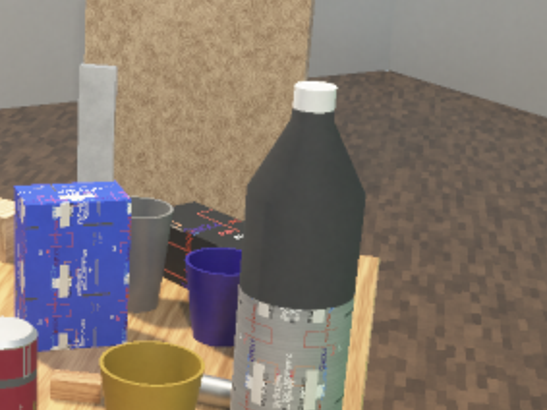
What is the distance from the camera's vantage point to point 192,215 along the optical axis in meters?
1.393

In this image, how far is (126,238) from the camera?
3.843 ft

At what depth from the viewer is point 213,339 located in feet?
3.993

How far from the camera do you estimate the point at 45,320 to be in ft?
3.827

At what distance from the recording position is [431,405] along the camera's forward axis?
98.38 inches

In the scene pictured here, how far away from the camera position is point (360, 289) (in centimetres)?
139.9

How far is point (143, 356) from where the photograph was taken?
1.011 meters
